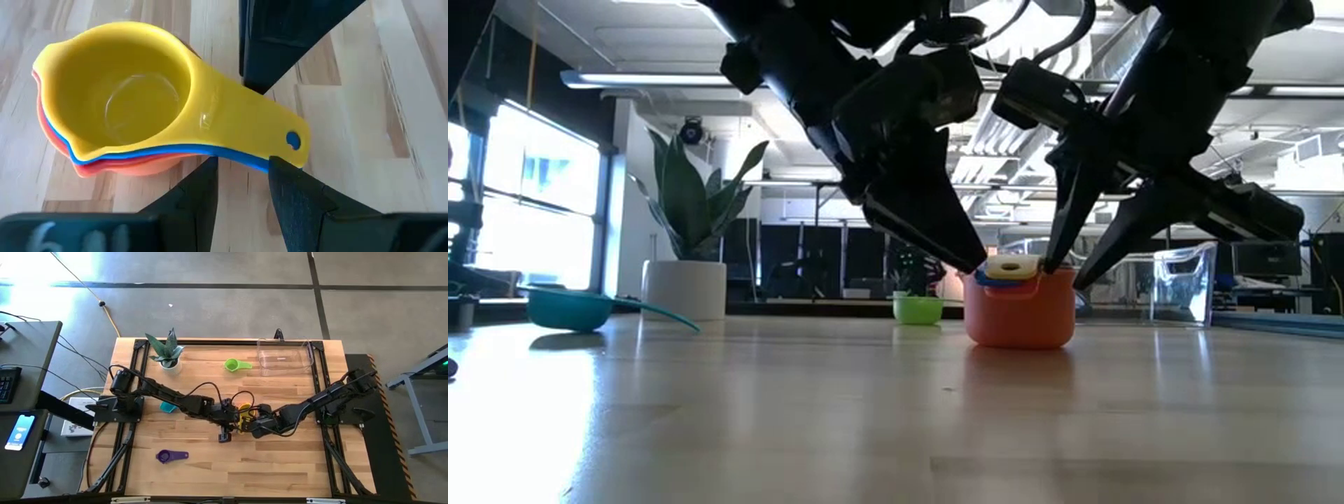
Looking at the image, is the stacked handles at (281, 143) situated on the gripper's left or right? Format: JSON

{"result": "right"}

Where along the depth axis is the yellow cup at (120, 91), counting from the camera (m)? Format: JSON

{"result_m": 0.136}

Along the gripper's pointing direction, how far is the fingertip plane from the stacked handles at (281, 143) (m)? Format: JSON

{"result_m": 0.009}

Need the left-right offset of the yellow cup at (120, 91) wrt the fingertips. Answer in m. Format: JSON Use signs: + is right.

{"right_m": -0.074}

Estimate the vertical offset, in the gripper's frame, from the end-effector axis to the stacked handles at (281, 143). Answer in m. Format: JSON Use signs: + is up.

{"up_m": 0.009}

